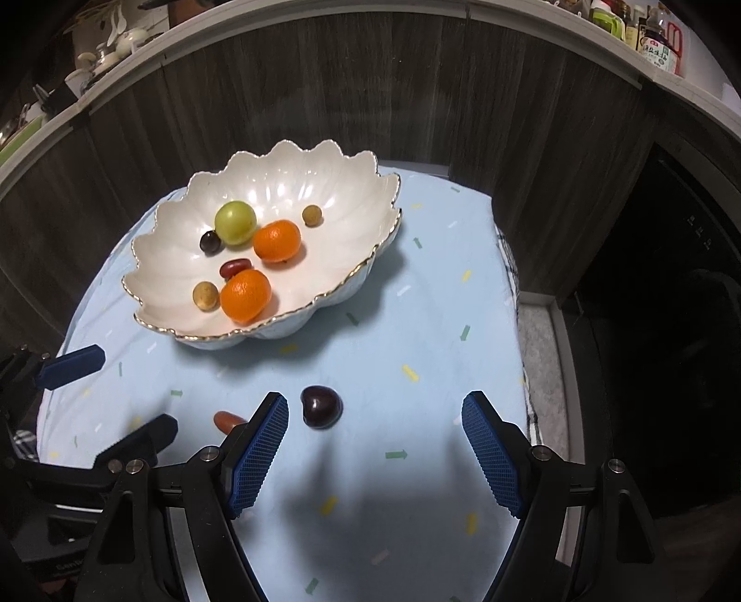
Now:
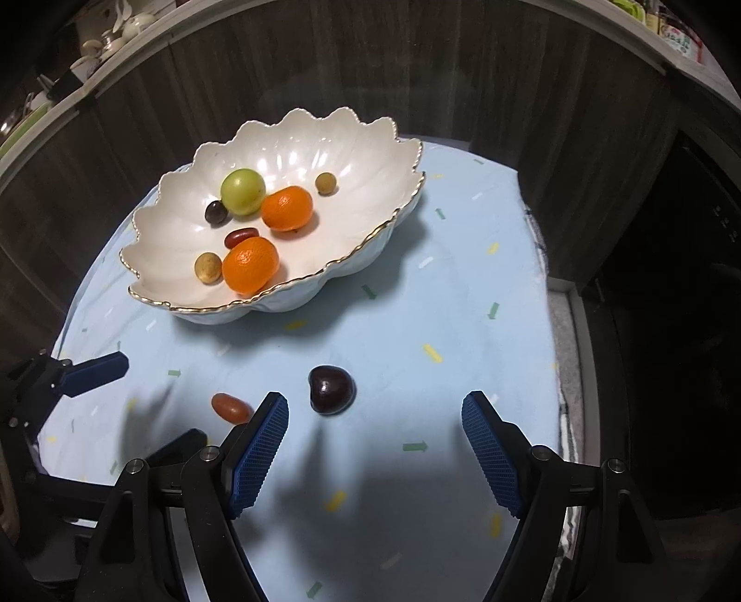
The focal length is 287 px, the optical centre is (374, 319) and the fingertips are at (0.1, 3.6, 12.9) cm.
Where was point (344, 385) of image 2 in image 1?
[332, 402]
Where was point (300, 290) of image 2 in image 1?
[293, 320]
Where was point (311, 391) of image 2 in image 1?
[303, 408]
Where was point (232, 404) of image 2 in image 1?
[232, 421]
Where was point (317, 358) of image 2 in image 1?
[307, 379]
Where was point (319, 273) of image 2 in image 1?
[309, 305]
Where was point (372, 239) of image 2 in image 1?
[354, 274]
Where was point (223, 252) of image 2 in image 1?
[219, 281]
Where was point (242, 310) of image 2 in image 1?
[241, 337]
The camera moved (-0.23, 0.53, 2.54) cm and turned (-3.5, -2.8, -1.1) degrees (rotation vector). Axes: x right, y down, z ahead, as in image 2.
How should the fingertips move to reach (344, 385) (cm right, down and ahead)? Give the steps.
Same point in image 1: (332, 402)
Lens distortion: small
Corrected for the turn = (332, 402) rotated by (3.5, 2.8, 1.1) degrees = (345, 382)
Disparity in y = 382 - 385 = -3 px, too small to triangulate
Depth by eye ~ 16.3 cm
Right of the camera ~ -1.8 cm
Down from the camera ~ 3.9 cm
Offset = (right, down, depth) - fingertips = (-1.8, 3.9, 16.3) - (0.1, 3.6, 12.9) = (-1.9, 0.3, 3.4) cm
Would the fingertips close on that exact spot? no
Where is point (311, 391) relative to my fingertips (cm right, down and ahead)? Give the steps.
Same point in image 1: (303, 408)
Lens distortion: small
Corrected for the turn = (303, 408) rotated by (3.5, 2.8, 1.1) degrees = (317, 387)
Disparity in x = 317 - 311 = 6 px, too small to triangulate
Depth by eye ~ 16.3 cm
Right of the camera ~ -3.7 cm
Down from the camera ~ 4.3 cm
Offset = (right, down, depth) - fingertips = (-3.7, 4.3, 16.3) - (0.1, 3.6, 12.9) = (-3.8, 0.7, 3.4) cm
Would the fingertips close on that exact spot? no
